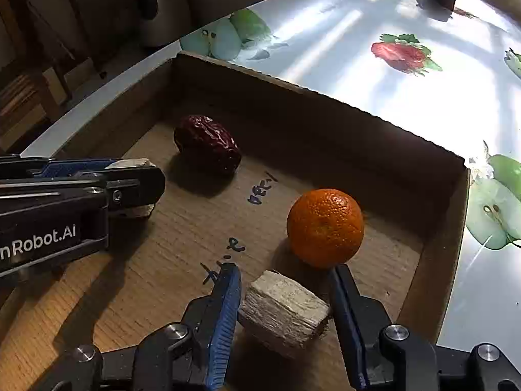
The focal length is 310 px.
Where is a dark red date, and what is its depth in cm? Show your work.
Pixel: (203, 140)
Edge pixels: (194, 165), (220, 125)
Apparent size = √((220 - 194)² + (165 - 125)²) = 48 px
Real size ≈ 2.7 cm
Distance from the camera = focal length × real size / apparent size = 310 × 2.7 / 48 = 17.4 cm
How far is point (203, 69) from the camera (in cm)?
19.3
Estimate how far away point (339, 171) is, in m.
0.181
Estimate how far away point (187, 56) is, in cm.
19.4
